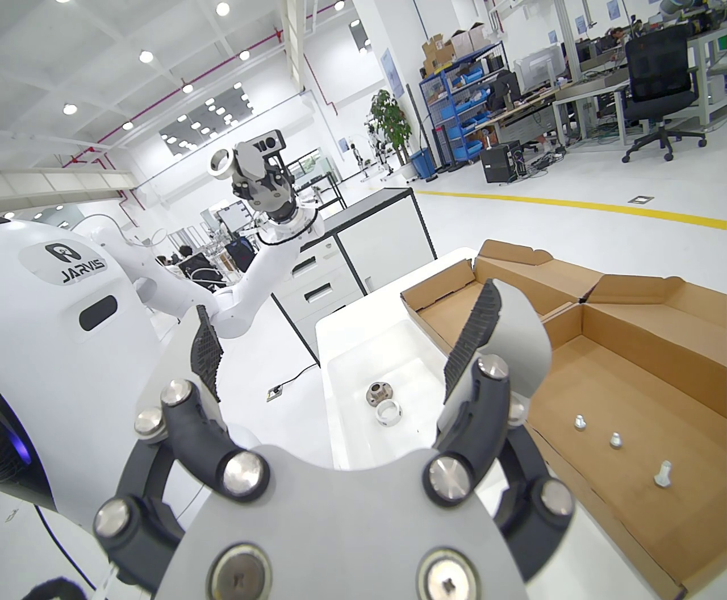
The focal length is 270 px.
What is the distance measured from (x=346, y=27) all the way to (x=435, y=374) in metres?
7.818

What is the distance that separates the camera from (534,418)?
0.384 m

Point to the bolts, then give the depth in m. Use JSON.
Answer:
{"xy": [615, 441], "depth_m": 0.306}

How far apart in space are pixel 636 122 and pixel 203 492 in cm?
486.0

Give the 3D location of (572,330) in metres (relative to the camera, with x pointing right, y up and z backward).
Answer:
(0.389, -0.070, -0.458)

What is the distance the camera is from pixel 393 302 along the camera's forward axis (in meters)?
0.848

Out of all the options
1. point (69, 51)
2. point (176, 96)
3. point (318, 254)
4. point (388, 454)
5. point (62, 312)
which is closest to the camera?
point (62, 312)

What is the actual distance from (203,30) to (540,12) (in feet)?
19.177

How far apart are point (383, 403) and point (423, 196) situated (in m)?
4.652

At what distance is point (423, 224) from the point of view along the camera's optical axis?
1.187m

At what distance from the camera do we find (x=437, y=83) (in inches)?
177.77

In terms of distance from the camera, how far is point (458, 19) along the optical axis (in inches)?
171.49

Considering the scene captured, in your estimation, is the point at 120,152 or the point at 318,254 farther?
the point at 120,152

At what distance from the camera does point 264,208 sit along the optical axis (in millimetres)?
482

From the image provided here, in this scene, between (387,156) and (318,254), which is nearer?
(318,254)

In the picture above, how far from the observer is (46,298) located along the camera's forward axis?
10.36 inches

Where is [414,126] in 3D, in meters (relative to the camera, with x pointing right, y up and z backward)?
(1.163, 3.006, -4.925)

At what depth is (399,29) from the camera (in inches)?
164.27
